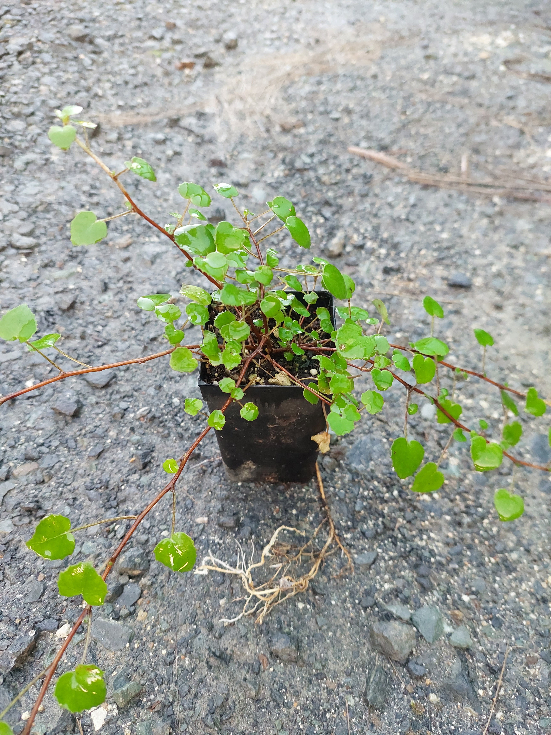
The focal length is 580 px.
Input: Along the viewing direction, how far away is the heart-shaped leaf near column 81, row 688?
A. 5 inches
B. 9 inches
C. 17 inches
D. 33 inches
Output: B.
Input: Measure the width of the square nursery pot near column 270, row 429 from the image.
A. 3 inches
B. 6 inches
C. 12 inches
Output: A.
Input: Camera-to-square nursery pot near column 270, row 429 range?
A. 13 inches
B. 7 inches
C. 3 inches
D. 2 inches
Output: A.
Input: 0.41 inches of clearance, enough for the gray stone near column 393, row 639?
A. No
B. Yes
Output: A.
